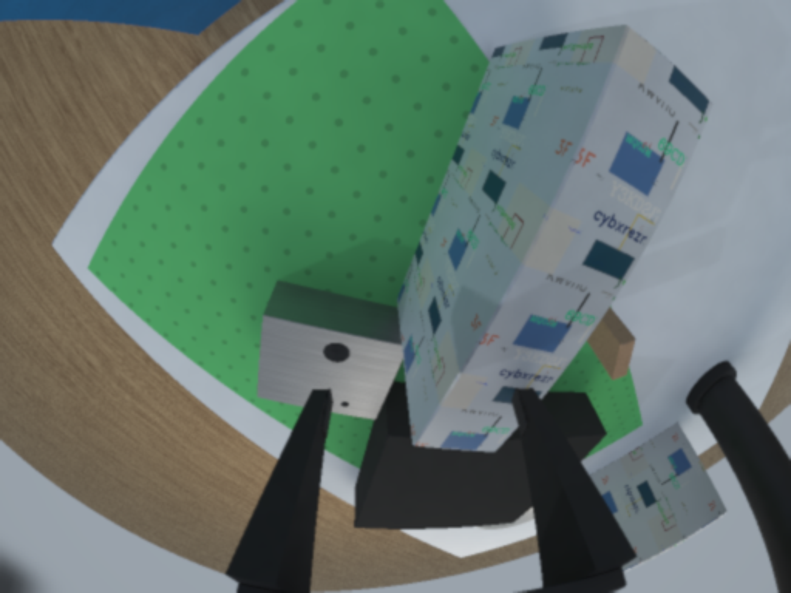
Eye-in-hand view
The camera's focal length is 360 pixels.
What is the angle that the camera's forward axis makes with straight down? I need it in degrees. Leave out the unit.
34
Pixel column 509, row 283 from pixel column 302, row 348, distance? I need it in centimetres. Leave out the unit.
14.6
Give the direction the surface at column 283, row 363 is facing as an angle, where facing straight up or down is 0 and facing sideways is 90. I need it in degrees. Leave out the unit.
0
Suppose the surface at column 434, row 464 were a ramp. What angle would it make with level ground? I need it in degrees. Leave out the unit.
0
